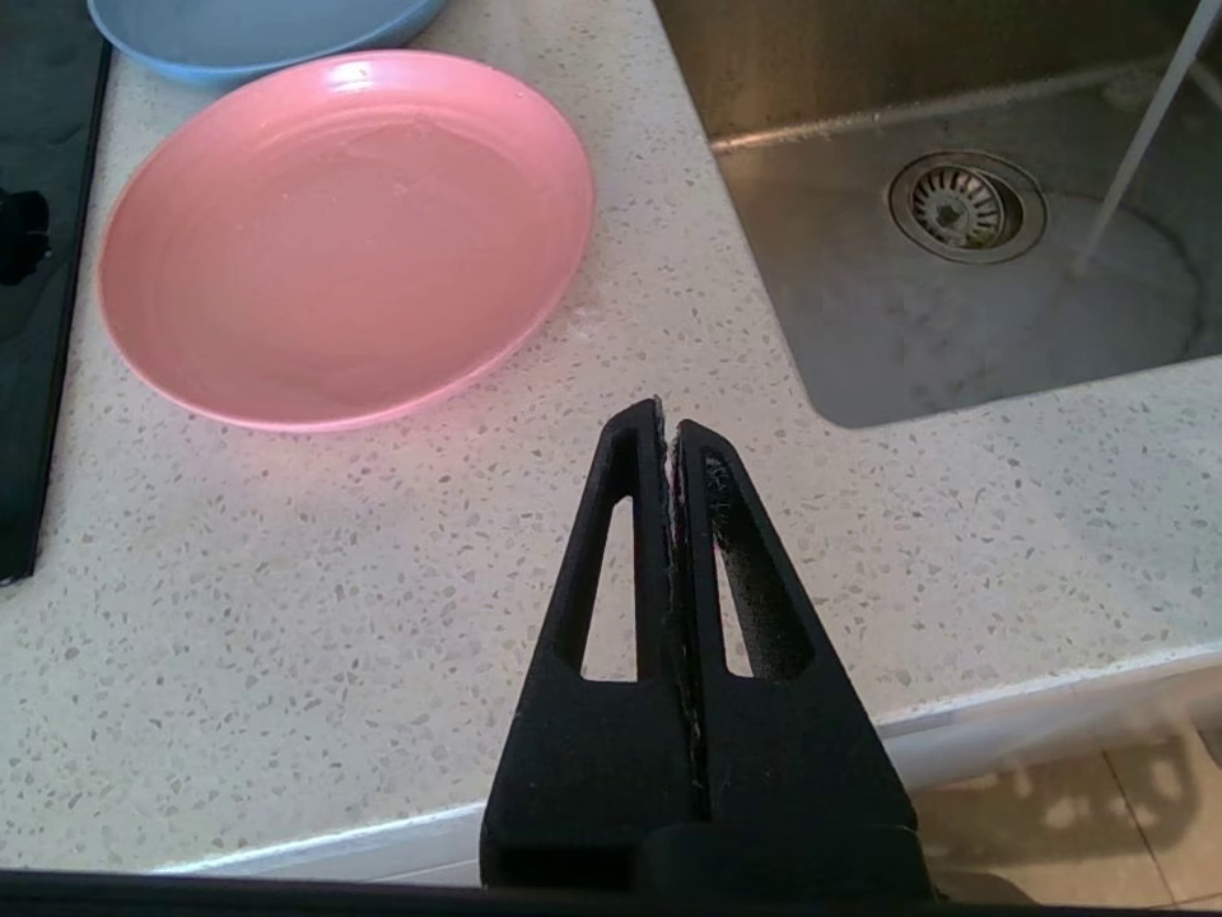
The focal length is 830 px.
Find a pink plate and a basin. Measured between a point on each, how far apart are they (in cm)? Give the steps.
Pink plate: pixel (349, 231), depth ~ 36.4 cm
Basin: pixel (919, 122), depth ~ 66.9 cm
Offset across the image ~ 41.9 cm
Depth offset = 66.9 - 36.4 = 30.5 cm
Straight-line distance = sqrt(offset across the image**2 + depth offset**2) = sqrt(41.9**2 + 30.5**2) = 51.8 cm
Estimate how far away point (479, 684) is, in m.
0.26
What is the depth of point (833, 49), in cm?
63.6
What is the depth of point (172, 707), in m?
0.27
